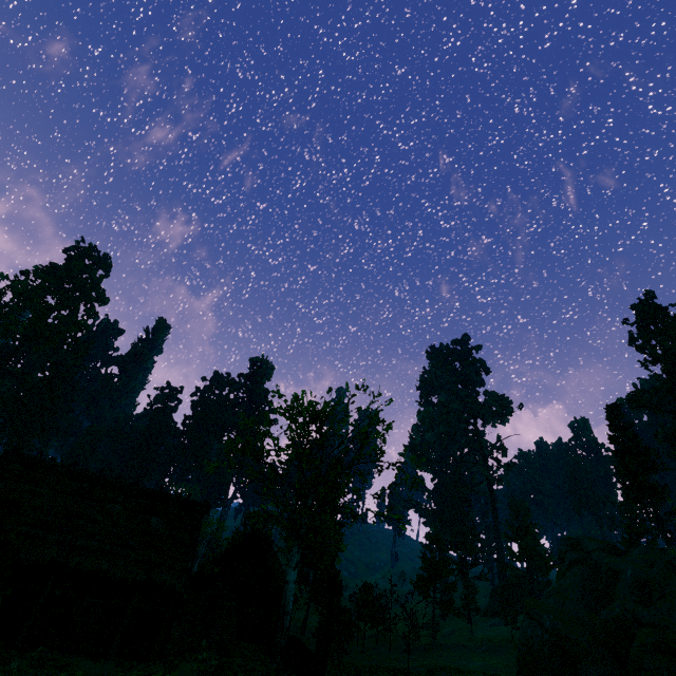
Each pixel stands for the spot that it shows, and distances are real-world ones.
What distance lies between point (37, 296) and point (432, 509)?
91897mm

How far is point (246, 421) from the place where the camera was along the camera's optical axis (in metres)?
21.2

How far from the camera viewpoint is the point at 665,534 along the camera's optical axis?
35938mm

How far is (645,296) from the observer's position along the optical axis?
61.0 meters

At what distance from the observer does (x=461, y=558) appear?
61.8m

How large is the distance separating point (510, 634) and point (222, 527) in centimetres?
4799

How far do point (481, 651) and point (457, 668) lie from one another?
1216 cm

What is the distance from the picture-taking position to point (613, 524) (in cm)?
7044

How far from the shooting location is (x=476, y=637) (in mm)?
39938

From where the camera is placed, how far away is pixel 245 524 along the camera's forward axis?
186 feet

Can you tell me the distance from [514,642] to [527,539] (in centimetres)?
2038

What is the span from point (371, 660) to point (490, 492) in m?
47.8

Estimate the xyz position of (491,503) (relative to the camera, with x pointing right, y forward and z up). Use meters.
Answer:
(31.80, 69.94, -34.20)

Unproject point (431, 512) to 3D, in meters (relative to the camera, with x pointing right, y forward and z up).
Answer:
(20.38, 73.69, -38.11)

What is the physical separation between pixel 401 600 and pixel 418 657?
41.0 metres

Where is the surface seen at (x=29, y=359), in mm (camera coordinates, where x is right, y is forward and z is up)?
(-70040, 76625, -4909)

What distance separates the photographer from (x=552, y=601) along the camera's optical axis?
3322 centimetres

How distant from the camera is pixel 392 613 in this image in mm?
65375
